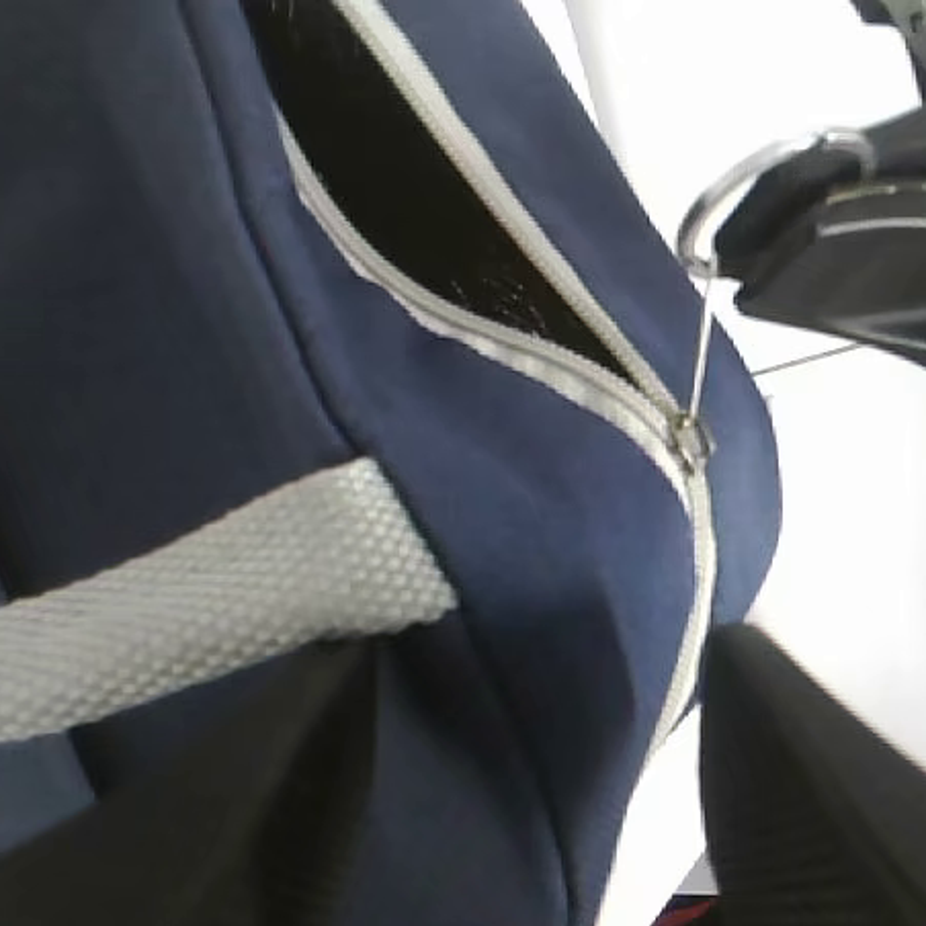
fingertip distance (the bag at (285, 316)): 0.060 m
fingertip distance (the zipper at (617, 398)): 0.044 m
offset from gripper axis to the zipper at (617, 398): 0.008 m to the right, 0.037 m up
